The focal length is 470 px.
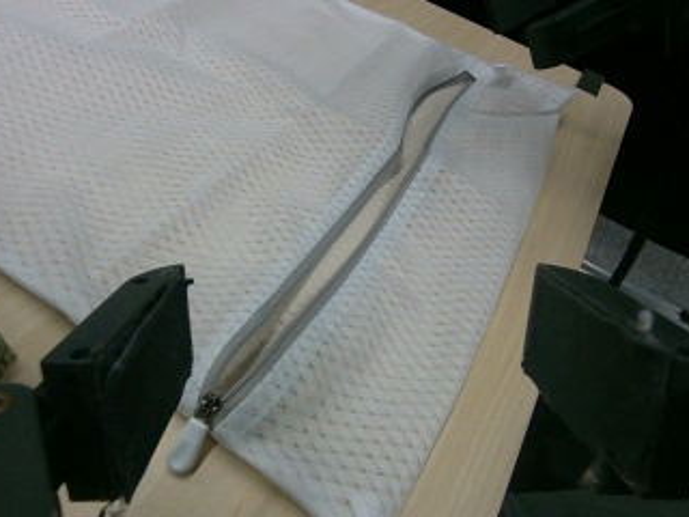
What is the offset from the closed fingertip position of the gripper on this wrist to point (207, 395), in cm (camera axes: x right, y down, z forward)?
(-5.8, 4.6, 6.4)

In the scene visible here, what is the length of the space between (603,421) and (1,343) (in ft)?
0.615

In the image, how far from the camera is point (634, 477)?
0.068 metres

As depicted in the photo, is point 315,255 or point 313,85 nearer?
point 315,255

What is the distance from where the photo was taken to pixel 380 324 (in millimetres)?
224

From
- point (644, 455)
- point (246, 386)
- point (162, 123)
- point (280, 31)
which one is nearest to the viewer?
point (644, 455)

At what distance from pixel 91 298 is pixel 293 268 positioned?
0.300 feet

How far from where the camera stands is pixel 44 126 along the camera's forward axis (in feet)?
0.820

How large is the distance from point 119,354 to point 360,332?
15.7 centimetres

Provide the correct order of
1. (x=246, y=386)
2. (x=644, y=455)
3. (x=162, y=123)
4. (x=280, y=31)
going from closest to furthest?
(x=644, y=455)
(x=246, y=386)
(x=162, y=123)
(x=280, y=31)

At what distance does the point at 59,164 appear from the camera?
236 mm

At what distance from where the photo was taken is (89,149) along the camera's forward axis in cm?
24.7

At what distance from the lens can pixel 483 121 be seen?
35.2 cm

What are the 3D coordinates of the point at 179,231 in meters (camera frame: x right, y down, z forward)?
(-0.081, -0.013, 0.225)

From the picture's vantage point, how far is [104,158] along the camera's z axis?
246 millimetres

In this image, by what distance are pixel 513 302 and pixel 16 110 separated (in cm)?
29.5

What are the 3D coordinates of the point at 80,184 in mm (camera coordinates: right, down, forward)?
(-135, -38, 231)

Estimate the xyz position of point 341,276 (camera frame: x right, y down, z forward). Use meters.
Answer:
(-0.002, 0.009, 0.234)

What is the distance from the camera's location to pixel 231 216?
0.784ft

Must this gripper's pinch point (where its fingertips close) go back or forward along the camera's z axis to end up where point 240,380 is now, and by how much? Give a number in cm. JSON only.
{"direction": "forward", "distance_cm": 7.3}

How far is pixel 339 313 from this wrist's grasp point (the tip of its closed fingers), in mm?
111

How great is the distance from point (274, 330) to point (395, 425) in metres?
0.065

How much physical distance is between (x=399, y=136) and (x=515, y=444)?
0.656 ft

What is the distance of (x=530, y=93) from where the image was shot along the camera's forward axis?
1.309 ft

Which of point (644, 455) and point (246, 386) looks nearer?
point (644, 455)

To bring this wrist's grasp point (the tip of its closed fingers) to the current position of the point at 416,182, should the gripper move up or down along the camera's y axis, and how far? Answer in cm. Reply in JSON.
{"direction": "up", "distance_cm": 5.4}

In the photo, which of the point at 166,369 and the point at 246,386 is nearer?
the point at 166,369
